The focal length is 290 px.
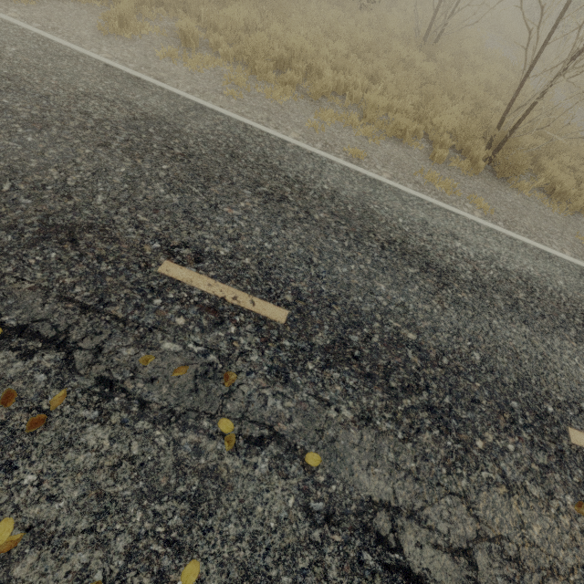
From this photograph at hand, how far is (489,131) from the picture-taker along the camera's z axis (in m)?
8.23

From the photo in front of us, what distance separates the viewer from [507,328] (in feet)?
13.1

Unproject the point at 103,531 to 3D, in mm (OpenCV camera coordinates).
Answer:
(-1327, 1687, 2057)

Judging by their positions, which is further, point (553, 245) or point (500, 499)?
point (553, 245)

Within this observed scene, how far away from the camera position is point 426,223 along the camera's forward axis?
4.96 metres

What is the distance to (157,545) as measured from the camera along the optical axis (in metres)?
2.08

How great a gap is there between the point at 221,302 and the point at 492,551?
11.0 ft

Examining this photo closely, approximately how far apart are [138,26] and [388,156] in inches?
247

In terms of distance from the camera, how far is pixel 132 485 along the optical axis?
2215mm

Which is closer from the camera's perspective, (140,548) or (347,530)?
(140,548)

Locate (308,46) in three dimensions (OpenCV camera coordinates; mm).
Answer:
(404, -5864, 6988)

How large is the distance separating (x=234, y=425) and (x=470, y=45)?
641 inches

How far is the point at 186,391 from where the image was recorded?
2627 mm

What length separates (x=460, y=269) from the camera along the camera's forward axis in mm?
4469

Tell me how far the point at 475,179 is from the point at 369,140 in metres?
2.64

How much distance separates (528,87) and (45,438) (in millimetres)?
16363

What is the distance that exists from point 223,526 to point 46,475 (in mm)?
1351

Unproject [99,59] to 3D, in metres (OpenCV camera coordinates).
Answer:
(-3.51, -4.24, 5.34)

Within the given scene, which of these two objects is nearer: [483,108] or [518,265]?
[518,265]

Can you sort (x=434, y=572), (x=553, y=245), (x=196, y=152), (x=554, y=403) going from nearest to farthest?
(x=434, y=572), (x=554, y=403), (x=196, y=152), (x=553, y=245)

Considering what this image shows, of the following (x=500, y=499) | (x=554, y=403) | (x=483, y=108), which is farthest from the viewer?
(x=483, y=108)

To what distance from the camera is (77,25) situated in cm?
612

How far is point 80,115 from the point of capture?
4277 millimetres
